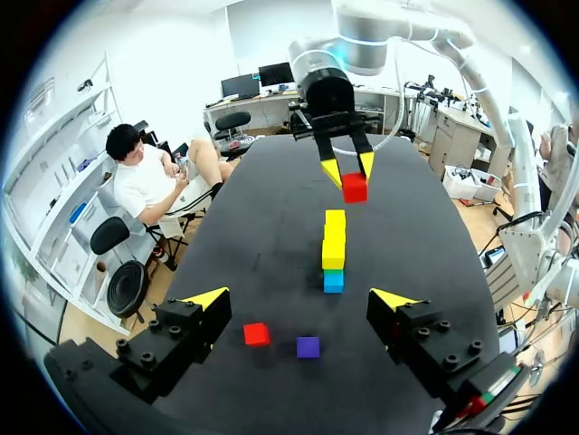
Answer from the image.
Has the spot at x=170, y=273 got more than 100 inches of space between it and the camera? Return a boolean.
false
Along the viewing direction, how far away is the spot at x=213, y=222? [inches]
around 17.5 inches
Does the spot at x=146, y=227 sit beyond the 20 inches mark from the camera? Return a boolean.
true
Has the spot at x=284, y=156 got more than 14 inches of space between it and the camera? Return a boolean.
true
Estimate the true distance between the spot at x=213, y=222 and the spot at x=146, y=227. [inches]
around 42.1 inches
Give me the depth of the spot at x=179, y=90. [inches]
around 65.9 inches
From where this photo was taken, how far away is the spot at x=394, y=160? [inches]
around 22.2 inches
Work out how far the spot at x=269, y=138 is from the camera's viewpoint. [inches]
around 31.1 inches
